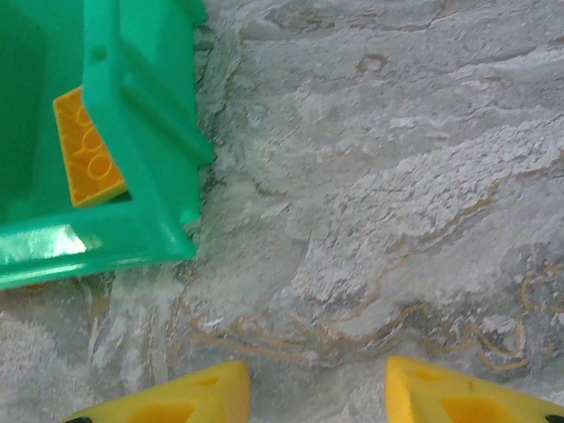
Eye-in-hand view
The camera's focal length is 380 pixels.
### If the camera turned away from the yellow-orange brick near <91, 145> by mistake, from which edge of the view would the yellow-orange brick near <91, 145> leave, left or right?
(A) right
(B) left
(B) left

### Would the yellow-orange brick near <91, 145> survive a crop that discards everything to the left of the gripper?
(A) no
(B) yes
(A) no

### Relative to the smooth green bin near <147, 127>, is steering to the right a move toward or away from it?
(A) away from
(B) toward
(A) away from

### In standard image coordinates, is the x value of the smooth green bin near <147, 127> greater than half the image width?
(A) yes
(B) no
(B) no

